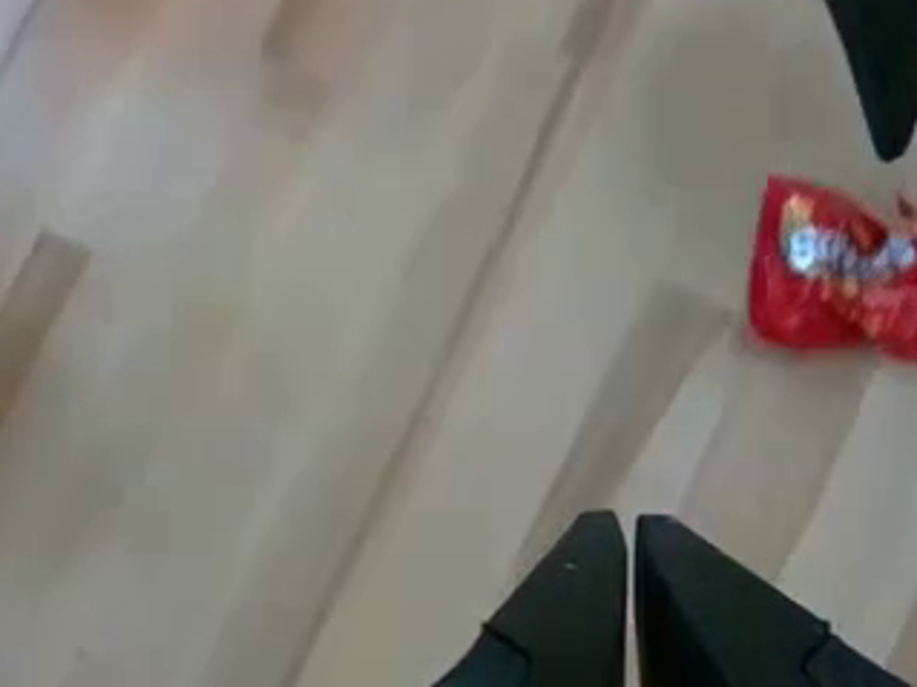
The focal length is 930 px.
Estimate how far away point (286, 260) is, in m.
0.351
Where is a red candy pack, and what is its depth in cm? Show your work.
Position in the image: (846, 291)
Edge pixels: (850, 346), (865, 212)
Apparent size = sqrt((865 - 850)^2 + (346 - 212)^2) = 135 px
Actual size: about 4.8 cm
Distance = focal length * actual size / apparent size = 930 * 4.8 / 135 = 33.1 cm
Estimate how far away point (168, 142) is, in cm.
35.9
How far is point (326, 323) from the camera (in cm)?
34.7
